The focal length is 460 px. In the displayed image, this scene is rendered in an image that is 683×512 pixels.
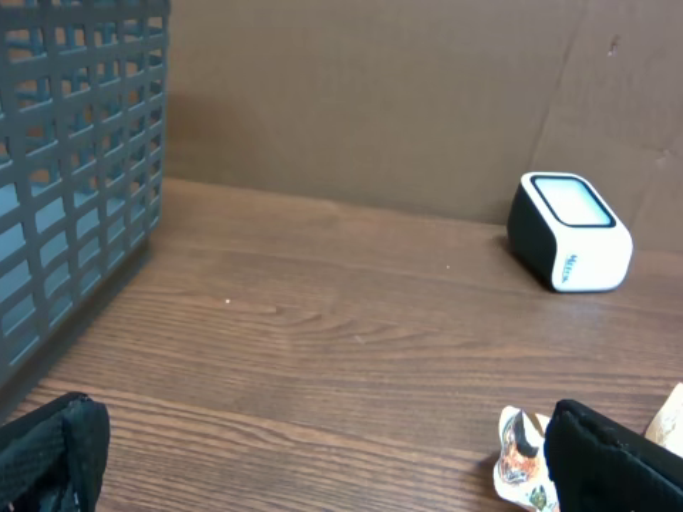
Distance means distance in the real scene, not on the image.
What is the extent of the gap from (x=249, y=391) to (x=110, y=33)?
25.1cm

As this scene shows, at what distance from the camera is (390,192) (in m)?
0.617

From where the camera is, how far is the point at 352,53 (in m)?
0.543

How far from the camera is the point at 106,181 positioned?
30.2 centimetres

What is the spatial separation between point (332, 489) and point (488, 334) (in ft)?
0.677

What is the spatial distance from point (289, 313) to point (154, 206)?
152 millimetres

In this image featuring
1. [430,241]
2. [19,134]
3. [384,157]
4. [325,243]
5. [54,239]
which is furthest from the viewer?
[384,157]

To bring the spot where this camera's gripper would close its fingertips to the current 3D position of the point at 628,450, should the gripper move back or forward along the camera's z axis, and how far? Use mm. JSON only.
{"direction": "back", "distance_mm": 22}

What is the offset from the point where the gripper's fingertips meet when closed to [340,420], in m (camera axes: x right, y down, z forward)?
(0.004, 0.075, 0.211)

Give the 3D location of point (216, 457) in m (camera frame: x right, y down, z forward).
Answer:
(-0.074, 0.120, 0.271)

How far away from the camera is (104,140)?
29.3 centimetres

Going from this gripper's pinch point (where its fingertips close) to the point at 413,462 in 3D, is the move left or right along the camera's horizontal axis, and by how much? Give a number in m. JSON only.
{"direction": "right", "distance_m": 0.048}

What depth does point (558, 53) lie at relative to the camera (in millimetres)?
516

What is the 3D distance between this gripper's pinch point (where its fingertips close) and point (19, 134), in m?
0.214

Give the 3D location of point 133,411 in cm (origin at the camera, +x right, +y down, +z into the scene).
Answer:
(-13.4, 10.0, 29.0)

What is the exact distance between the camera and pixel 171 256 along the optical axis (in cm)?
45.5

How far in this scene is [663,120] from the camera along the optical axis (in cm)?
53.5

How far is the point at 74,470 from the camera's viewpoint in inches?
3.35

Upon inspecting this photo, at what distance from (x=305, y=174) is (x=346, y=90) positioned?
0.121 meters

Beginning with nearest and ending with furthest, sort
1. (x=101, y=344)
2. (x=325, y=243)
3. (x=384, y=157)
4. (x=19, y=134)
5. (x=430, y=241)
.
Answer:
(x=19, y=134) → (x=101, y=344) → (x=325, y=243) → (x=430, y=241) → (x=384, y=157)

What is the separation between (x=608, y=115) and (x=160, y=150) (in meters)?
0.491

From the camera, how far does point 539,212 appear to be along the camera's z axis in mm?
478

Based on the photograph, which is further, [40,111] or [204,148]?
[204,148]

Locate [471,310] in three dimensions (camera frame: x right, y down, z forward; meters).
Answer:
(0.121, 0.051, 0.436)

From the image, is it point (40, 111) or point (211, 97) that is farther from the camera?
point (211, 97)

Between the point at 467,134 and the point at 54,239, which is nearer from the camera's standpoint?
the point at 54,239

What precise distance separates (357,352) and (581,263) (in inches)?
10.06
